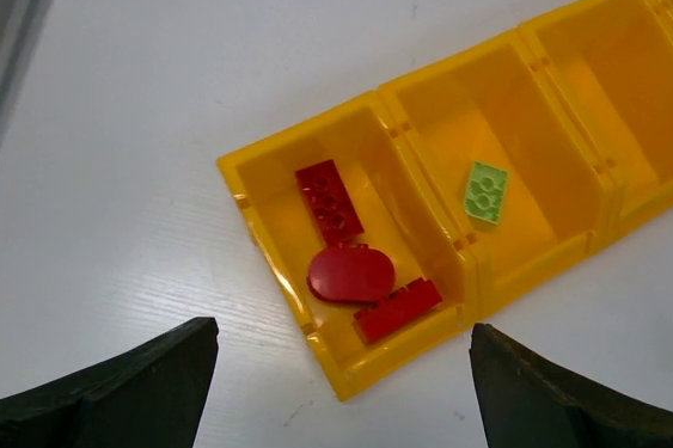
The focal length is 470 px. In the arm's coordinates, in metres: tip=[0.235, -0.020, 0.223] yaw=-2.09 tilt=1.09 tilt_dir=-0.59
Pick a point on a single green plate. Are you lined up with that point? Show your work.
Single green plate: at (488, 189)
Spot straight below the gripper: (317, 351)
Error right in the image ~ 0.136 m
Error up in the image ~ 0.134 m
Image right, in the arm's axes = (cos(yaw), sin(yaw)) = (cos(-2.09), sin(-2.09)) = (-0.496, -0.868)
Image up, in the arm's axes = (-sin(yaw), cos(yaw)) = (0.868, -0.496)
Move = error right * image right + error up * image up = 0.136 * (-0.496, -0.868) + 0.134 * (0.868, -0.496) = (0.049, -0.185) m
New position = tip + move = (0.235, -0.020) + (0.049, -0.185) = (0.284, -0.205) m
Length of the move = sqrt(0.049**2 + (-0.185)**2) = 0.191 m
Lined up (within 0.02 m)? 0.191 >= 0.02, so no
